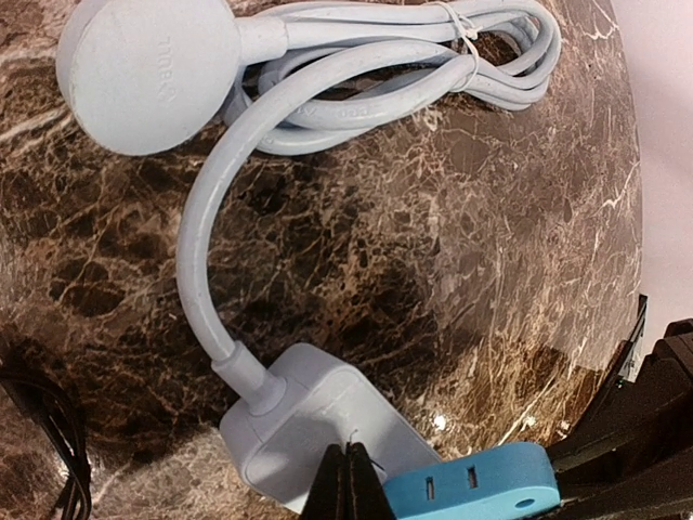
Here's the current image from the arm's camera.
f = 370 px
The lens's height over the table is 0.100 metres.
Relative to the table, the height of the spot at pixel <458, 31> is 0.024 metres.
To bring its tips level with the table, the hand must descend 0.032 metres.
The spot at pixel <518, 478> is 0.067 metres above the table.
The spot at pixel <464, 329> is 0.000 metres above the table.
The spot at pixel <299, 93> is 0.027 metres above the table.
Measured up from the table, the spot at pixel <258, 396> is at 0.018 metres.
